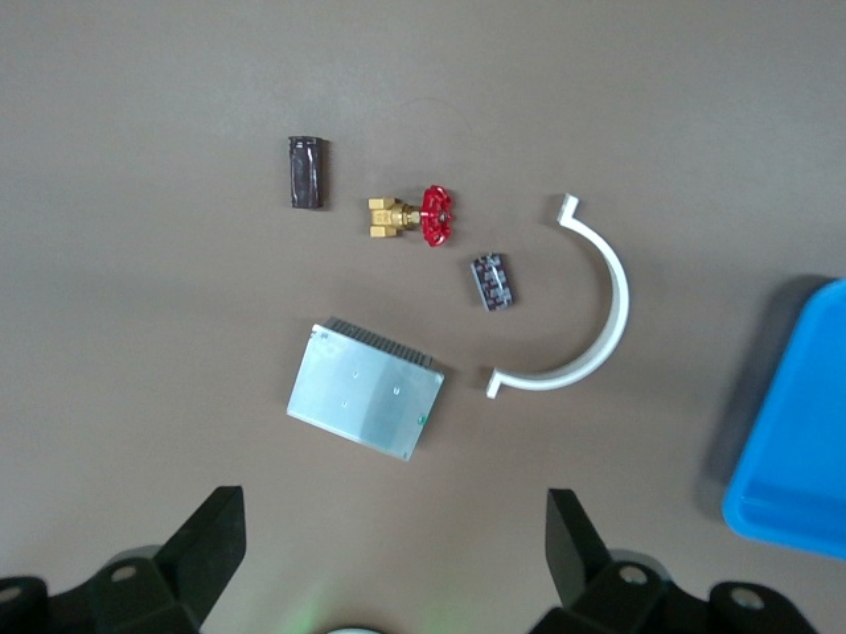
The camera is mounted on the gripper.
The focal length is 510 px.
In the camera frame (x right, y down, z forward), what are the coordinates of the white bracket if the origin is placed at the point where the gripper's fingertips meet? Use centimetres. [15.5, -2.2, 30.9]
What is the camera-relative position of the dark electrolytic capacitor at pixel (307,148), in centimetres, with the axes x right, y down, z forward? [-10.4, -15.2, 44.5]
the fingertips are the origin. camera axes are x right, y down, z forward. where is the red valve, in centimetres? [1.8, -15.1, 26.7]
